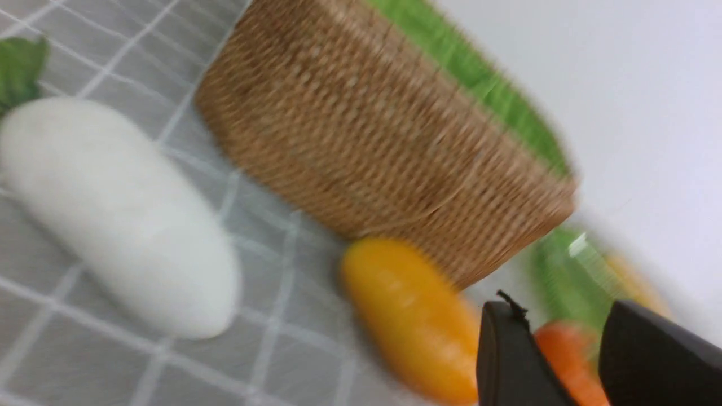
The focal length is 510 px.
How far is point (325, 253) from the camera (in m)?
0.35
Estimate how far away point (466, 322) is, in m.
0.30
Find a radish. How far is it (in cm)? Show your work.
Pixel: (119, 215)
Edges: (19, 106), (234, 317)
Apparent size = sqrt((234 - 19)**2 + (317 - 106)**2) = 301 px
True size ~ 14.0 cm
Distance from the camera = focal length * true size / apparent size = 510 * 14.0 / 301 = 23.7 cm
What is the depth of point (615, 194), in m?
0.85
